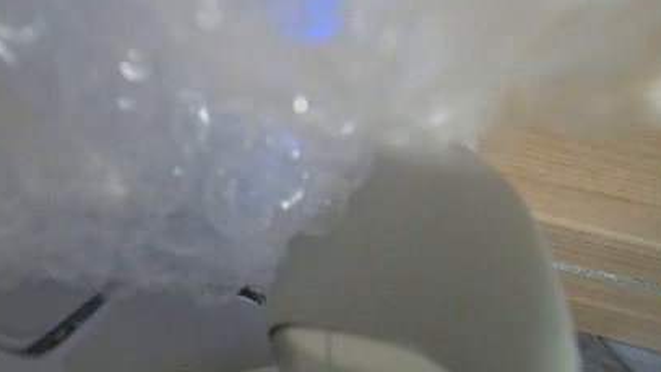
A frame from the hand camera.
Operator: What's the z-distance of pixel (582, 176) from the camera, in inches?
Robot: 8.2 in or so.
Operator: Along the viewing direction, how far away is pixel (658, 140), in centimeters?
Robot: That's 17.2 cm.
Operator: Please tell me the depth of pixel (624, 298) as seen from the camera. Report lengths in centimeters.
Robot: Roughly 40.0 cm.
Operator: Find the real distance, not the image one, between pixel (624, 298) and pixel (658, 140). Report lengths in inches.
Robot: Best guess: 11.8 in.
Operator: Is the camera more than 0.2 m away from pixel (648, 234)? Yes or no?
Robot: Yes
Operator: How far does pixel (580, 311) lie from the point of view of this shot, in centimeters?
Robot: Somewhere near 48.9 cm.
